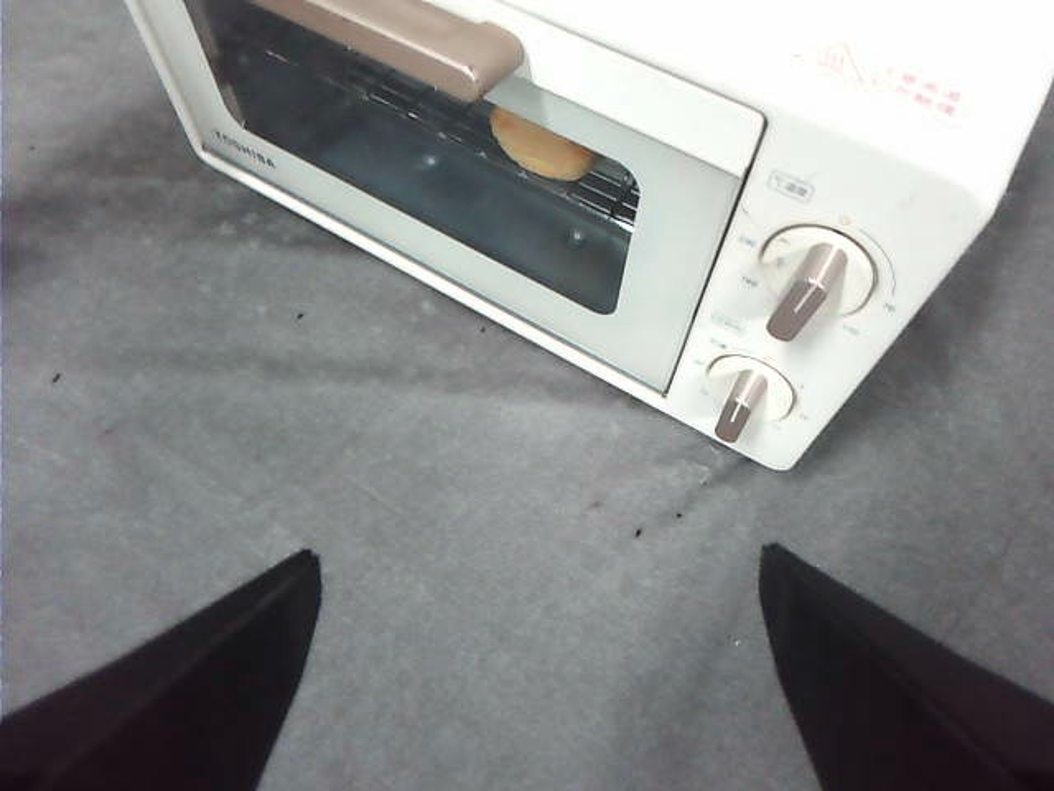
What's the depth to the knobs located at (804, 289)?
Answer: 22.6 cm
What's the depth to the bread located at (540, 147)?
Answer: 30.4 cm
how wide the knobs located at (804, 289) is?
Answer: 3.3 cm
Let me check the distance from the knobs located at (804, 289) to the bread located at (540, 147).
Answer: 13.1 cm
